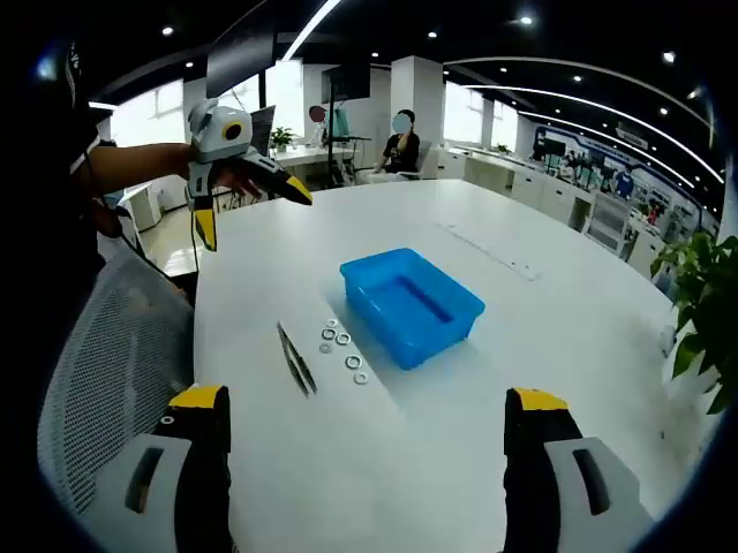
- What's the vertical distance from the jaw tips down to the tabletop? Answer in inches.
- About 4.3 inches.
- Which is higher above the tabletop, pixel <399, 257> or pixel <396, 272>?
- Pixel <399, 257>.
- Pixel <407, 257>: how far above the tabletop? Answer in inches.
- About 1.6 inches.
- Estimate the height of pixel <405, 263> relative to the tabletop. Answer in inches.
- About 1.2 inches.
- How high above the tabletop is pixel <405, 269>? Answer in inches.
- About 0.8 inches.
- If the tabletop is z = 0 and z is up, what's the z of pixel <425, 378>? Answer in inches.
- About 0.0 inches.
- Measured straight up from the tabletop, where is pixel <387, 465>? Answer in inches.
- About 0.0 inches.
